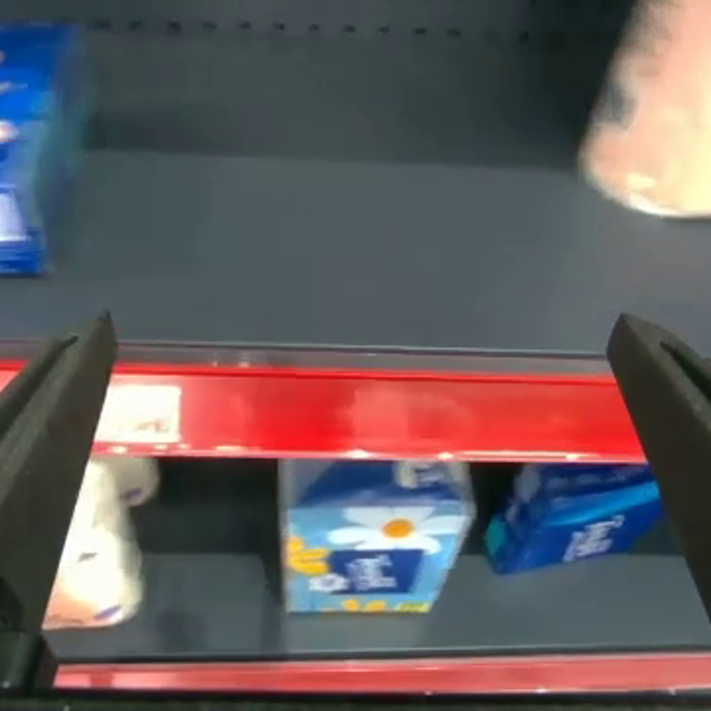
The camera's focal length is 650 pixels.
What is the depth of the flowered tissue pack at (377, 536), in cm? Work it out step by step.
True size ≈ 13.8 cm
Edges: (283, 536), (463, 536)
Size in pixels = 463 - 283 = 180 px
Distance from the camera = focal length × true size / size in pixels = 650 × 13.8 / 180 = 49.8 cm
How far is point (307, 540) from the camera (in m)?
0.498
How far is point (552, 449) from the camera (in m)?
0.282
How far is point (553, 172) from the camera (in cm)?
36.1
